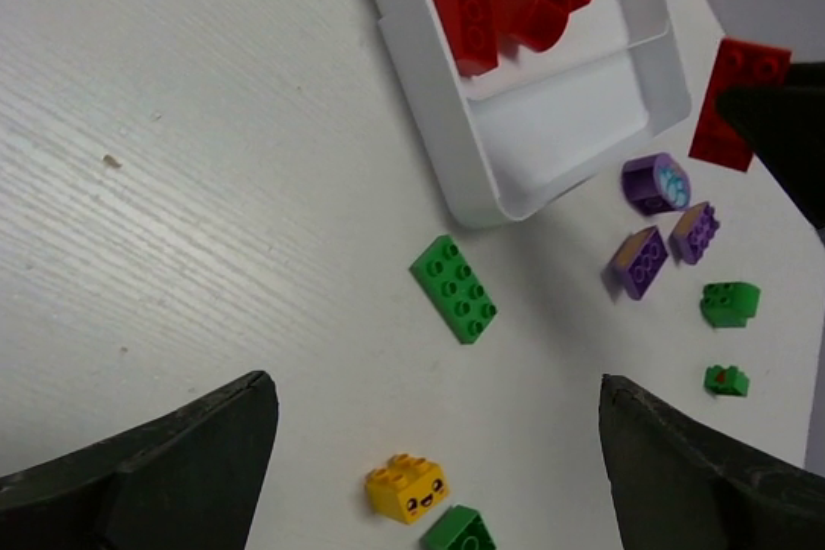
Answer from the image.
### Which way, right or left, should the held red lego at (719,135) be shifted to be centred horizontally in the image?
left

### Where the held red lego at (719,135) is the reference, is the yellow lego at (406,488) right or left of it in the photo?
left

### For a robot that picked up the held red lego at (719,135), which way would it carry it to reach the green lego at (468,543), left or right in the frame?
left

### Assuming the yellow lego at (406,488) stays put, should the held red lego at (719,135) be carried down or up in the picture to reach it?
down

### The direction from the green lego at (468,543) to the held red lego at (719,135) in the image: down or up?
up

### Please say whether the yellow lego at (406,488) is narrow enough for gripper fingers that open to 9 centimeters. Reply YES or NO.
YES

